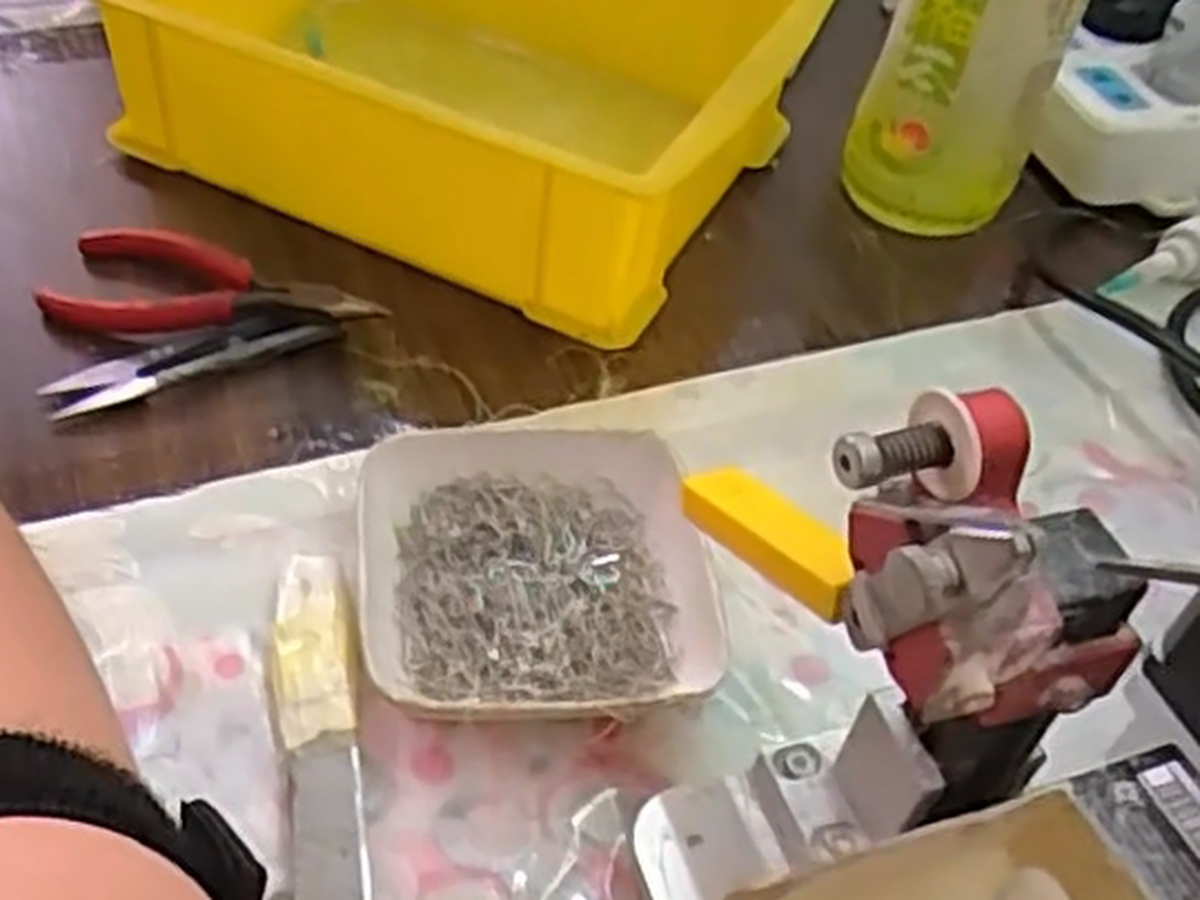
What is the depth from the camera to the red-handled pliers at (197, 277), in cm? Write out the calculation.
Edges: (36, 304), (380, 307)
Physical span across the line of sight ≈ 12.0 cm
Span in pixels = √((380 - 36)² + (307 - 304)²) = 344 px
Focal length ≈ 1280 px
Distance = focal length × physical span / span in pixels = 1280 × 12.0 / 344 = 44.7 cm
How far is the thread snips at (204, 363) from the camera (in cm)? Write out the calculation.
Edges: (46, 411), (337, 323)
Physical span across the line of sight ≈ 10.2 cm
Span in pixels = √((337 - 46)² + (411 - 323)²) = 304 px
Distance = focal length × physical span / span in pixels = 1280 × 10.2 / 304 = 42.9 cm
